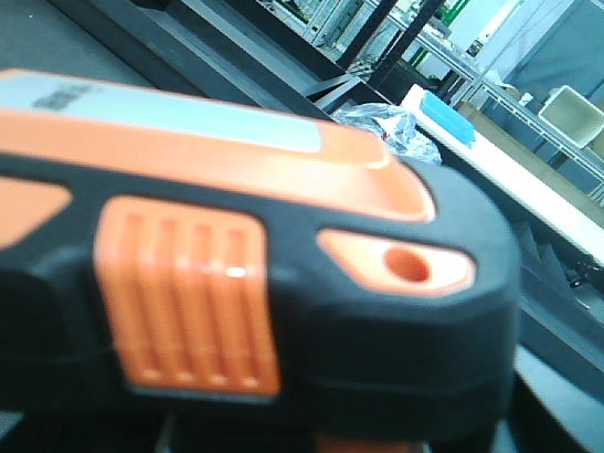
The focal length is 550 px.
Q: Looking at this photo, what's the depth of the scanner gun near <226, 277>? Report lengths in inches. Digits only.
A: 2.4
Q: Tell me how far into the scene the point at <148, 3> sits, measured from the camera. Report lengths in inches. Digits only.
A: 38.1
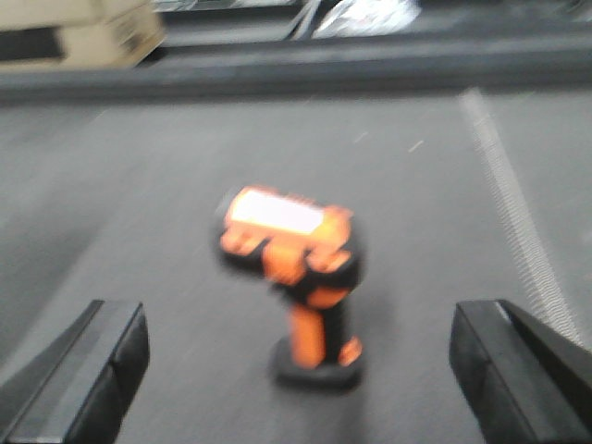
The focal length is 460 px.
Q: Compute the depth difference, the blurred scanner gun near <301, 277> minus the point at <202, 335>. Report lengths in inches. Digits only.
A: -6.3
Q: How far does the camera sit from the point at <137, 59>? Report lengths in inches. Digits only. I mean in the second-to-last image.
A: 31.2
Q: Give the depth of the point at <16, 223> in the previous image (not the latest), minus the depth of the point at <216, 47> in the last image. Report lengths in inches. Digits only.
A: -42.4
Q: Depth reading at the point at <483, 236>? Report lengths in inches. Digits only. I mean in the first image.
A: 2.9
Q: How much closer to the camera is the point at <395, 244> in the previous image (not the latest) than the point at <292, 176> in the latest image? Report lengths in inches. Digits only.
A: 23.6
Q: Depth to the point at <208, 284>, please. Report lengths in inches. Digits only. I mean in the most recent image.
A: 20.1
